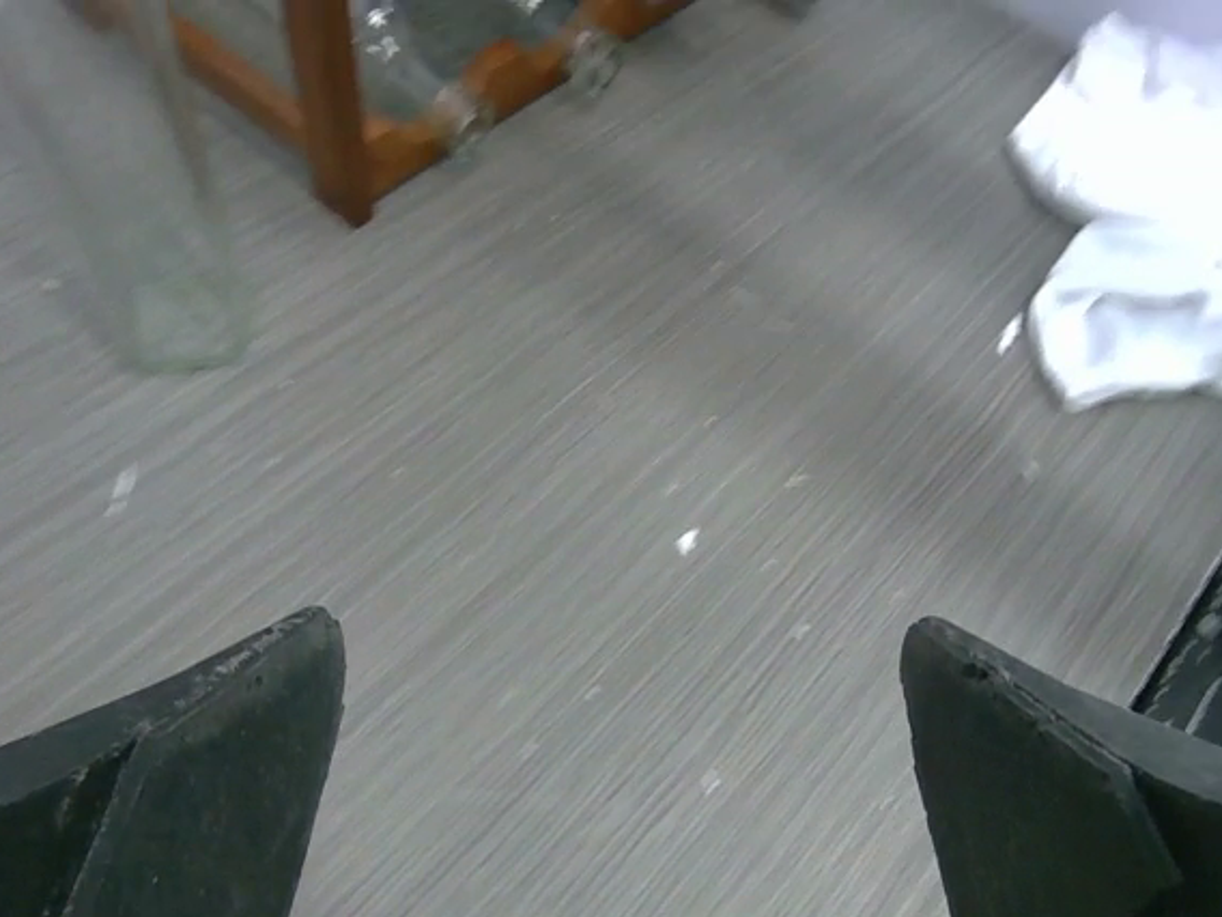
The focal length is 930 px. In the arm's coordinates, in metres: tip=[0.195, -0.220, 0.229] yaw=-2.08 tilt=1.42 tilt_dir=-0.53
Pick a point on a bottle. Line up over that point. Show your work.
Bottle: at (396, 76)
Where the gripper would land: (540, 887)
Error right in the picture ≈ -0.097 m
Error up in the picture ≈ 0.380 m
Picture right, in the arm's axes = (cos(yaw), sin(yaw)) = (cos(-2.08), sin(-2.08)) = (-0.487, -0.873)
Picture up, in the arm's axes = (-sin(yaw), cos(yaw)) = (0.873, -0.487)
Move = error right * picture right + error up * picture up = -0.097 * (-0.487, -0.873) + 0.380 * (0.873, -0.487) = (0.379, -0.100) m
Goal = tip + move = (0.195, -0.220) + (0.379, -0.100) = (0.574, -0.320) m
Length of the move = sqrt(0.379^2 + (-0.100)^2) = 0.392 m
Already lined up (within 0.02 m)? 0.392 >= 0.02, so no
